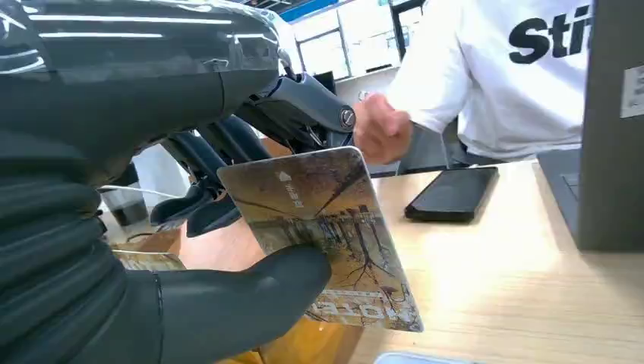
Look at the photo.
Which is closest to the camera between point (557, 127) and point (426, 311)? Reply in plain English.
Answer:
Depth-wise, of point (557, 127) and point (426, 311), the nearer is point (426, 311).
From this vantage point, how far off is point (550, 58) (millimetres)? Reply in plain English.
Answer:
In this image, the depth of point (550, 58) is roughly 544 mm.
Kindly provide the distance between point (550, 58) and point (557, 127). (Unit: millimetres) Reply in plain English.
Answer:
The distance separating point (550, 58) and point (557, 127) is roughly 118 mm.
